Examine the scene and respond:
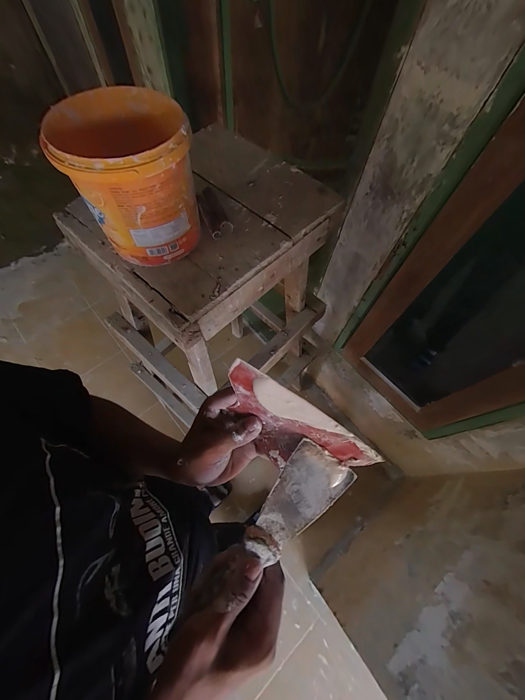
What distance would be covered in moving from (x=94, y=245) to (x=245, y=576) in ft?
1.57

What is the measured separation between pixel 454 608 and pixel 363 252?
2.655ft

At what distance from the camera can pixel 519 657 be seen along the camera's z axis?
0.42 metres

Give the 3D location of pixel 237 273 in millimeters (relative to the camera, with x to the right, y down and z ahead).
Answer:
(-39, -117, 424)

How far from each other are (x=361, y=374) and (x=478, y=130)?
77.0cm

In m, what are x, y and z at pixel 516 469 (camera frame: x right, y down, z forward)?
(0.680, 0.321, 0.742)

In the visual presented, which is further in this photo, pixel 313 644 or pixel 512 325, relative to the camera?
pixel 512 325

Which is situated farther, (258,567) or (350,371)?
(350,371)

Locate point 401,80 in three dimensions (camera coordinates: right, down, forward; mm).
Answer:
(234, -455, 468)

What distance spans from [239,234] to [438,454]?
1.01 meters

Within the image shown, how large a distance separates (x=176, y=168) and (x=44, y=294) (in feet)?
5.72

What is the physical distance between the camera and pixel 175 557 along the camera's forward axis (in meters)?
0.33

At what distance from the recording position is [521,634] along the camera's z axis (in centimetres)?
43.8

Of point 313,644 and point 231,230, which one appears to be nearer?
point 231,230

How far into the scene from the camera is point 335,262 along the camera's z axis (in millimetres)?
828

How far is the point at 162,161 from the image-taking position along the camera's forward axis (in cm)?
30.0

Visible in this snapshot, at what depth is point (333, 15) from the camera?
870 millimetres

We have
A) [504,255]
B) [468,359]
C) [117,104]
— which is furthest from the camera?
[468,359]

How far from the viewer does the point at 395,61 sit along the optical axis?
45.8 centimetres

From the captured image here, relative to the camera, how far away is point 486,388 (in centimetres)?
66.3

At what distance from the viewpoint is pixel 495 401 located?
669mm

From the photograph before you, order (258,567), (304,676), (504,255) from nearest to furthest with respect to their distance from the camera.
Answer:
(258,567)
(304,676)
(504,255)

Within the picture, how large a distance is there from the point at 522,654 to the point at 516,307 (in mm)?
1356
